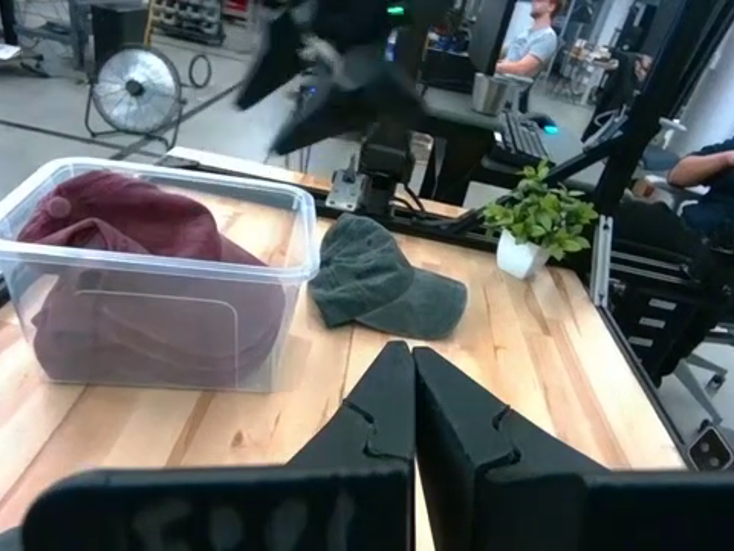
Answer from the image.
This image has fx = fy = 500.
From the viewpoint, the floor fan located at column 135, row 89 is farther than pixel column 499, row 394 by approximately 209cm.
In this image, the depth of pixel column 92, row 189 is roughly 42cm.
Measured from the camera, pixel column 554, row 387 is 58cm away.
Along the camera's viewing axis, pixel column 162, row 34 is 419cm out.
In this photo, of pixel column 74, row 49 and pixel column 594, row 277, the one closer to the camera is pixel column 594, row 277.
The estimated depth of pixel column 621, row 283 from the camera is 88cm.
The estimated distance from pixel column 162, row 34 to the floor fan located at column 135, row 89 is 192cm.
The Euclidean distance from pixel column 554, row 387 to pixel column 499, row 394 measures 8cm.
